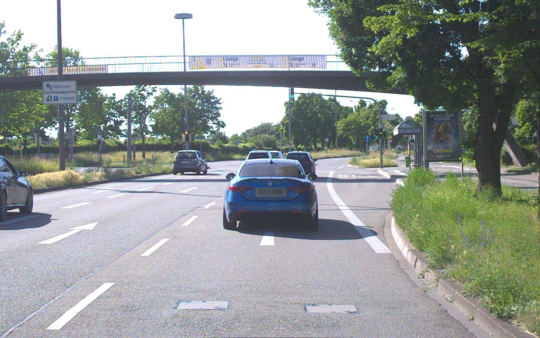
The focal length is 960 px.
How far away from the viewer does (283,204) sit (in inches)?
703

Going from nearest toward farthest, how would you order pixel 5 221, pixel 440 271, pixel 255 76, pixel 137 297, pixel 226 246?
pixel 137 297
pixel 440 271
pixel 226 246
pixel 5 221
pixel 255 76

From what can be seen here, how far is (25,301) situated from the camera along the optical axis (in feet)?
33.3

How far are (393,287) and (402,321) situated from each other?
2.38 m

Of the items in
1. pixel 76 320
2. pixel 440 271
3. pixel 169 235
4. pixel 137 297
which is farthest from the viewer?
pixel 169 235

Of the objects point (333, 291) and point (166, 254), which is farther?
point (166, 254)

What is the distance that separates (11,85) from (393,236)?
4410cm

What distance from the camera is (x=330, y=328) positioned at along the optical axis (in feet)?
28.5

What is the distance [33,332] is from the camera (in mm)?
8467

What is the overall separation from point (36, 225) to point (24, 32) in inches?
1990

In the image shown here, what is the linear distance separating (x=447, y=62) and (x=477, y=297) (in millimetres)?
13760

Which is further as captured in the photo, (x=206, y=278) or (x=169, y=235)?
(x=169, y=235)

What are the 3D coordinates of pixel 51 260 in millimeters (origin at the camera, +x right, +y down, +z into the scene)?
(-3159, 1369, 14017)

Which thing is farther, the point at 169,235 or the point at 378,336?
the point at 169,235

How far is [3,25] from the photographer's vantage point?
6825 cm

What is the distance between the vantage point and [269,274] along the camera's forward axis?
502 inches

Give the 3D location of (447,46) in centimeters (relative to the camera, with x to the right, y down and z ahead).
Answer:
(415, -275, 2236)

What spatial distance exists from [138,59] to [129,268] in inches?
1743

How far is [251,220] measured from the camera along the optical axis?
1799 centimetres

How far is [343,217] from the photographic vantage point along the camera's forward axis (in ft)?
77.7

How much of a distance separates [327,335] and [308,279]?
397cm

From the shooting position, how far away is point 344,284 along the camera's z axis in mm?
11820

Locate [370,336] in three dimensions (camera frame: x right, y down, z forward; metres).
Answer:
(0.89, 1.48, 8.42)
